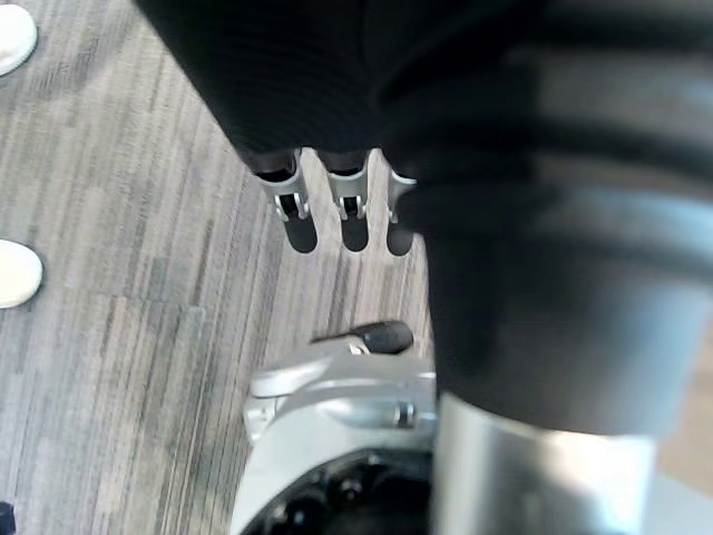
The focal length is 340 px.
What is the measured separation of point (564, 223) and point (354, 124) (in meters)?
0.048

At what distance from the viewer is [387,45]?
5.8 centimetres

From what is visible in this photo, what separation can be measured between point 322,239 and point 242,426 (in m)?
0.336

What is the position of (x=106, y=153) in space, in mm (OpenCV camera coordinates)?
(-413, -199, 538)

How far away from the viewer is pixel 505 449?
2.62 inches

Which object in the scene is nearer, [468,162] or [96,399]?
[468,162]

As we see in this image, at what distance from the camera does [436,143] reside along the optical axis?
0.204ft

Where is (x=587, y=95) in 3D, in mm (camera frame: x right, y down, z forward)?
(33, -27, 50)

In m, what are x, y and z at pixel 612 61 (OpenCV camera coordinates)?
(0.035, -0.031, 0.048)

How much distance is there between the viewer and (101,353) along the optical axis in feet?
1.756

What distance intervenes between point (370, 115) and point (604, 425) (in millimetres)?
76

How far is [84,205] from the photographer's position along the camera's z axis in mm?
533

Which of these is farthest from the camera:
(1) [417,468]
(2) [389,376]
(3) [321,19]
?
(2) [389,376]

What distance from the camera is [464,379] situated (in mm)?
69

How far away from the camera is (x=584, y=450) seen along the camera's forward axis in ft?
0.207

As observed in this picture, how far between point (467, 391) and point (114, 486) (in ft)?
2.305

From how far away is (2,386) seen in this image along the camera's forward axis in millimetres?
522

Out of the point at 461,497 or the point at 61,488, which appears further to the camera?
the point at 61,488

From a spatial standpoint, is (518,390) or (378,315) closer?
(518,390)

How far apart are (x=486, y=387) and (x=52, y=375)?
2.312 ft

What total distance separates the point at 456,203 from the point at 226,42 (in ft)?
0.170

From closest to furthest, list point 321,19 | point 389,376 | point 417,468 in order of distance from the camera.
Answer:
point 321,19 → point 417,468 → point 389,376

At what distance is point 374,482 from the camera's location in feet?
0.352
